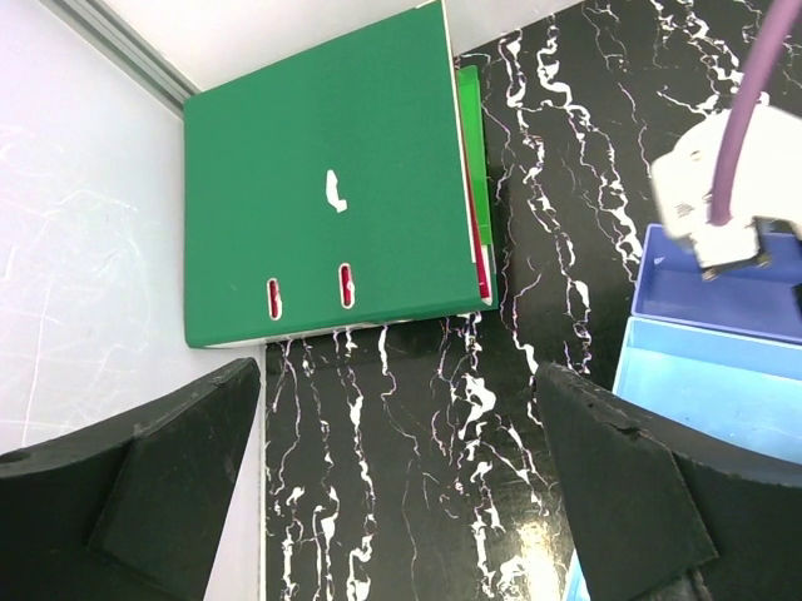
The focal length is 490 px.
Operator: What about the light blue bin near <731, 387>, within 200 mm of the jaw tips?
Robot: Nope.
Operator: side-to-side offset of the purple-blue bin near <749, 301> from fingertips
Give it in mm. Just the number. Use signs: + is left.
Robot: -270
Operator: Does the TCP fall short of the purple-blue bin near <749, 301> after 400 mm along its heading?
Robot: Nope.
